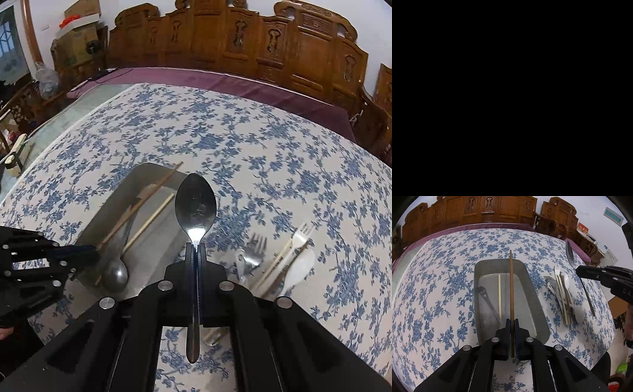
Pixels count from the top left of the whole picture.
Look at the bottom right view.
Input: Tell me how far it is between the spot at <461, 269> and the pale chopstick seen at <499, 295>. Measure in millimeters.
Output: Around 156 millimeters.
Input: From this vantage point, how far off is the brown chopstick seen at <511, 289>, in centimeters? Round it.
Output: Around 15 centimeters.
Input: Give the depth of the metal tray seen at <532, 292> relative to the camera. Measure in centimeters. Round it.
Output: Around 20 centimeters.
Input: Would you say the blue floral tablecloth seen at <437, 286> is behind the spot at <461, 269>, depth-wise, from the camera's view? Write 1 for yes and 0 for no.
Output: 0
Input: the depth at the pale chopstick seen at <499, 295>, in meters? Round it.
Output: Around 0.22 meters.
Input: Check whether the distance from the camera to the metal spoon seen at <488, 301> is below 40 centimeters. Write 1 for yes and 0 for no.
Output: 1
